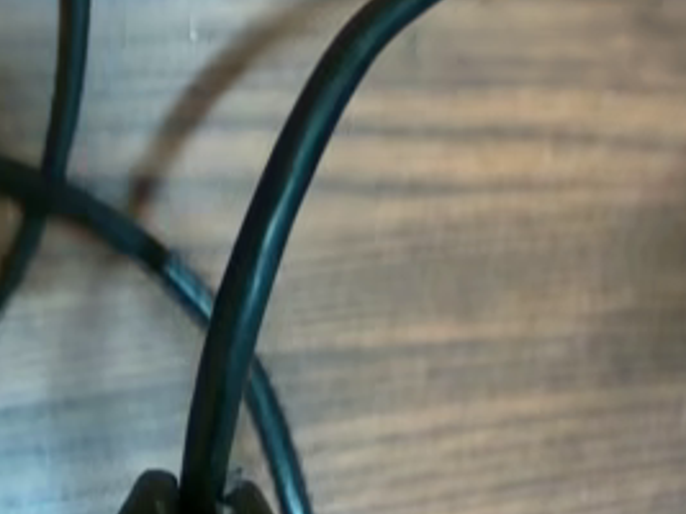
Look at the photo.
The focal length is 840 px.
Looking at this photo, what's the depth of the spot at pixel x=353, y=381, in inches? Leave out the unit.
5.8

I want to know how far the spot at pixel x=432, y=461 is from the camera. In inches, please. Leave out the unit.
6.3

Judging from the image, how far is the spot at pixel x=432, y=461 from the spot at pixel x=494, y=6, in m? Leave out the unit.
0.081

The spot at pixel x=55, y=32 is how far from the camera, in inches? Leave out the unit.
4.5

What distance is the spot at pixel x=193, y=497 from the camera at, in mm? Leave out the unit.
89

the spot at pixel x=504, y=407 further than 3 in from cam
Yes

